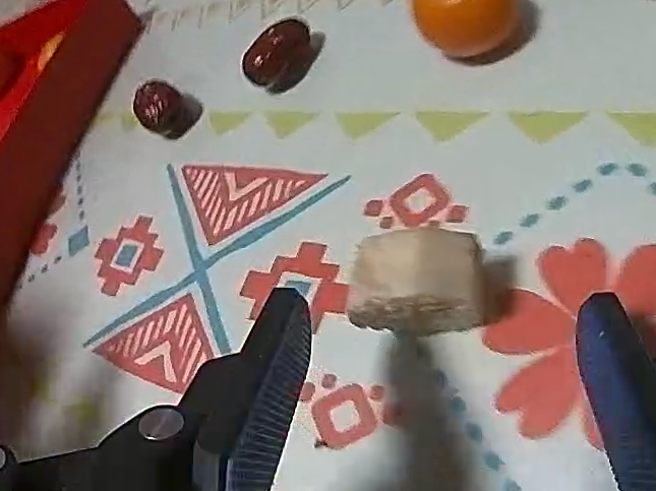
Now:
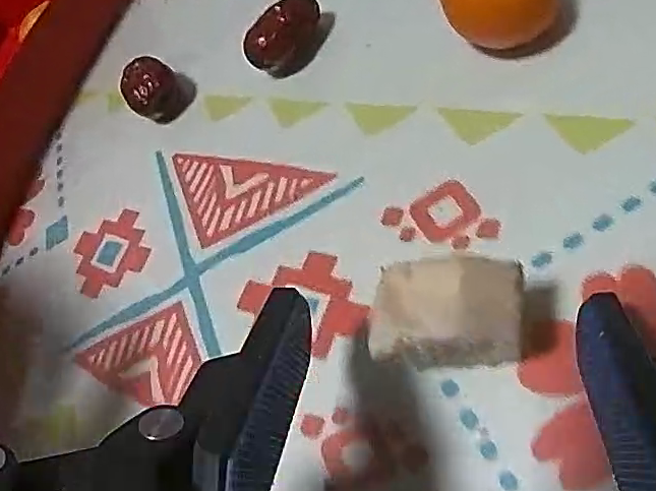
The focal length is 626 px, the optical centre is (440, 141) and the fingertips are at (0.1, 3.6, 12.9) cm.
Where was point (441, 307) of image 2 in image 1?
[405, 272]
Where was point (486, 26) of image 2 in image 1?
[452, 38]
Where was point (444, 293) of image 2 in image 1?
[406, 259]
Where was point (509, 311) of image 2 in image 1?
[464, 275]
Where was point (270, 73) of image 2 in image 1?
[266, 90]
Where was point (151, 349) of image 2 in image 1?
[164, 336]
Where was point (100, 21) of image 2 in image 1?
[112, 51]
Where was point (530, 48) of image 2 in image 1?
[494, 54]
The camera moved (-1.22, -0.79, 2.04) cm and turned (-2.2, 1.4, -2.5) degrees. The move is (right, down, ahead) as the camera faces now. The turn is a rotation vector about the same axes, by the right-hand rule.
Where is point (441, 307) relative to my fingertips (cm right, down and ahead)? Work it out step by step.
In image 1: (405, 272)
Lens distortion: small
With the camera's turn undone = (405, 272) rotated by (2.2, -1.4, 2.5) degrees = (385, 245)
Disparity in y = 245 - 307 = -62 px
Pixels from centre = 245 - 141 = 104 px
Depth = (focal length * move down - pixels from centre * move ahead) / disparity = (626 * (-0.79) - 104 * 2.04) / (-62) = (-494.54 - 212.16) / (-62) = -706.7 / (-62) = 11.4 cm
Right of the camera = (x - centre x) * depth / focal length = (441 - 440) * 11.4 / 626 = 0.0 cm
Down from the camera = (y - centre y) * depth / focal length = (307 - 141) * 11.4 / 626 = 3.0 cm
From the fingertips = (right, down, depth) - fingertips = (0.0, 3.0, 11.4) - (0.1, 3.6, 12.9) = (-0.1, -0.6, -1.5) cm
Is that point where the fingertips would close? yes
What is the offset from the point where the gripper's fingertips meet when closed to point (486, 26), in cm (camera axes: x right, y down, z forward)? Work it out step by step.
In image 1: (452, 38)
Lens distortion: small
With the camera's turn undone = (452, 38) rotated by (2.2, -1.4, 2.5) degrees = (442, 13)
Disparity in x = 442 - 486 = -44 px
Pixels from centre = 442 - 440 = 2 px
Depth = (focal length * move right - pixels from centre * move ahead) / disparity = (626 * (-1.22) - 2 * 2.04) / (-44) = (-763.72 - 4.08) / (-44) = -767.8 / (-44) = 17.4 cm
Right of the camera = (x - centre x) * depth / focal length = (486 - 440) * 17.4 / 626 = 1.3 cm
Down from the camera = (y - centre y) * depth / focal length = (26 - 141) * 17.4 / 626 = -3.2 cm
From the fingertips = (right, down, depth) - fingertips = (1.3, -3.2, 17.4) - (0.1, 3.6, 12.9) = (1.2, -6.8, 4.5) cm
Is that point where the fingertips would close? no
